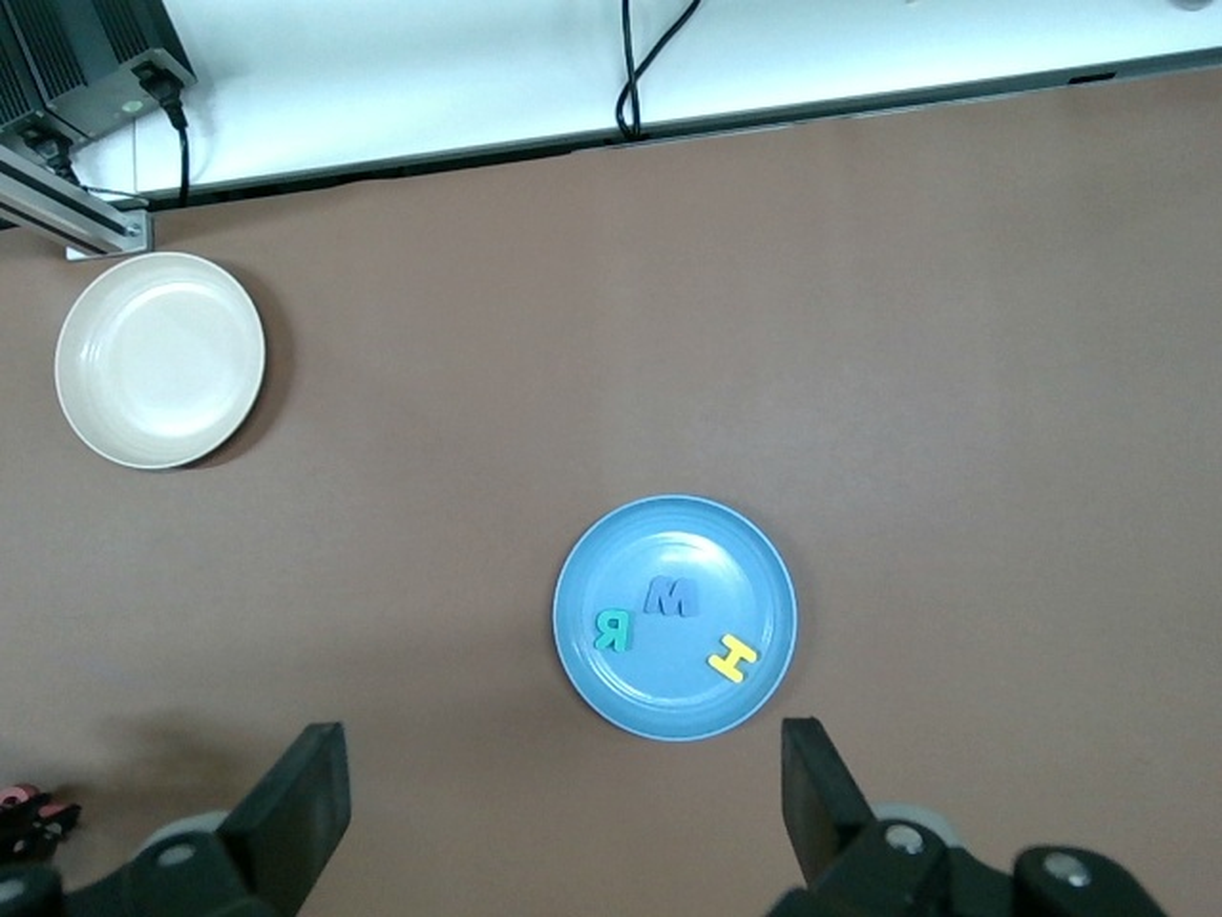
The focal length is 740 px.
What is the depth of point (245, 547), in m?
0.659
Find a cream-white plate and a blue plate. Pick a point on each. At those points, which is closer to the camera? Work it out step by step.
Cream-white plate: pixel (159, 362), depth ≈ 67.9 cm
Blue plate: pixel (650, 698), depth ≈ 60.9 cm
Comparison: 60.9 < 67.9
Closer: blue plate
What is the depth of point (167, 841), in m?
0.104
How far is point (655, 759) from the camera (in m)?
0.612
